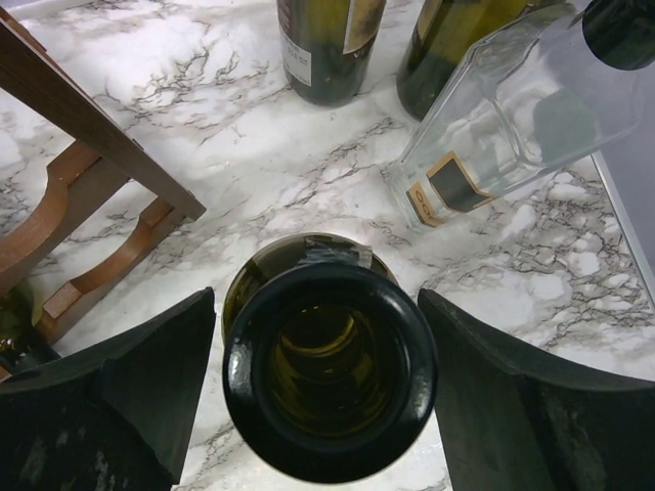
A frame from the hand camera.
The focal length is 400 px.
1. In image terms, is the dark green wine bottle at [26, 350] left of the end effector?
yes
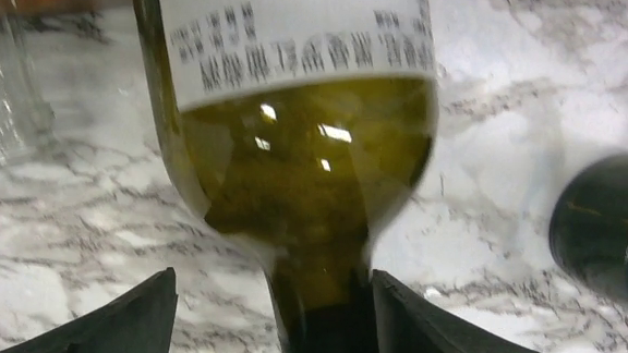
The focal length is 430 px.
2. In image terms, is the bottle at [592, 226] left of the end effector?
no
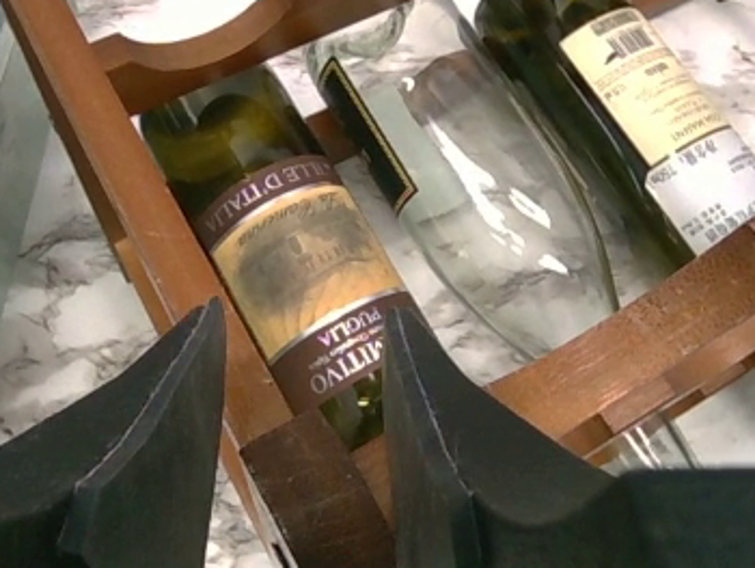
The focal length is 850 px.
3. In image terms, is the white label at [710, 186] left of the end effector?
no
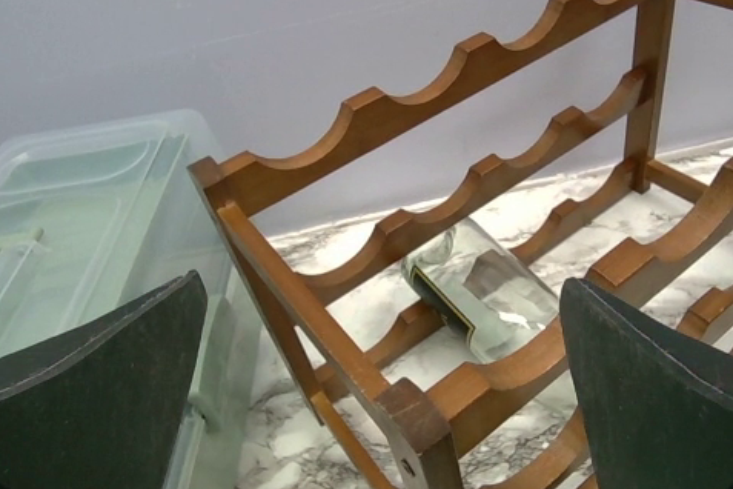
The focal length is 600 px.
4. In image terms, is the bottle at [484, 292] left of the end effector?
no
